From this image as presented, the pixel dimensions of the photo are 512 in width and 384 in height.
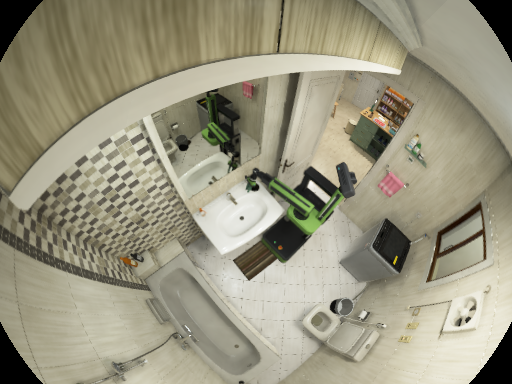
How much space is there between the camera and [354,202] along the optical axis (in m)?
2.444

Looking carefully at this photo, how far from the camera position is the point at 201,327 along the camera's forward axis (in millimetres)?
1663

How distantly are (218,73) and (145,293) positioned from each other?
2122 mm

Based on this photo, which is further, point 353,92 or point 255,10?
point 353,92

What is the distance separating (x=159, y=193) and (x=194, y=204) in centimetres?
38.9

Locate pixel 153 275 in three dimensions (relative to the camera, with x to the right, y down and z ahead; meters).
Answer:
(-1.234, 1.005, 1.660)

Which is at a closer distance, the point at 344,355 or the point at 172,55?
the point at 172,55

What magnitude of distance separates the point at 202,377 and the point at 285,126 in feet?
9.043

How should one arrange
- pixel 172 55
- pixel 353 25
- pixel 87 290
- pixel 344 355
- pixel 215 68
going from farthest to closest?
pixel 344 355
pixel 87 290
pixel 353 25
pixel 215 68
pixel 172 55

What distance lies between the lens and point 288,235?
2253mm

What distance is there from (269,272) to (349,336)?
137.0cm

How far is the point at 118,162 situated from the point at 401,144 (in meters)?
2.591

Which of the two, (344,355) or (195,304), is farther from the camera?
(195,304)

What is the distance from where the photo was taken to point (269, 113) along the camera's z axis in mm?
1480

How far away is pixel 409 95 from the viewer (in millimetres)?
1021

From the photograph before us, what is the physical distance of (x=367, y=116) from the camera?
3.179 metres

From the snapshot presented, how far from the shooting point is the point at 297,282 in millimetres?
2141

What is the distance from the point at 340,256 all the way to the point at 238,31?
285.6cm

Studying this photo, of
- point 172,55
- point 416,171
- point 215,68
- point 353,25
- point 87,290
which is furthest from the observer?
point 416,171

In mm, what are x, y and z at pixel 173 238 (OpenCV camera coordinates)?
(-1028, 579, 1934)

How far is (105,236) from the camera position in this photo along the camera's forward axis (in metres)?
1.085

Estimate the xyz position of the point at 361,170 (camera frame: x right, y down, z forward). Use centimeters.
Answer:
(238.2, -48.5, 338.7)

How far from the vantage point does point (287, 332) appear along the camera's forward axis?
1739mm
